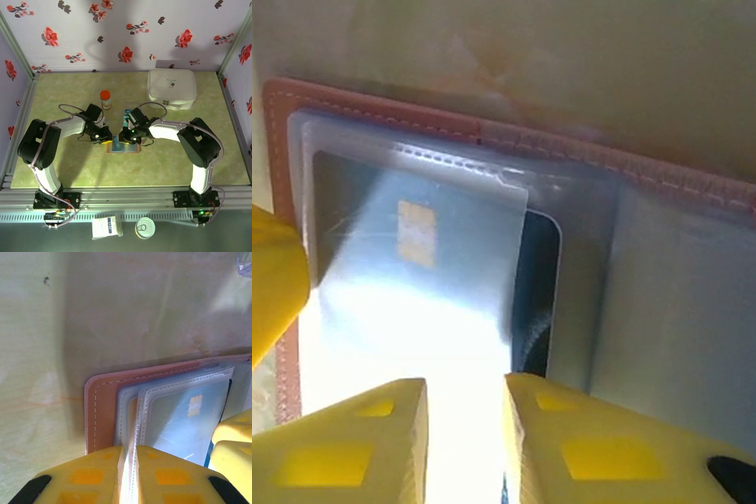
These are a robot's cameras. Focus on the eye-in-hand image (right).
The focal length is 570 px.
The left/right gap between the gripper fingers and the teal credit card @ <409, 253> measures 1 cm to the left.
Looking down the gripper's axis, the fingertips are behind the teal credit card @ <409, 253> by 3 cm.
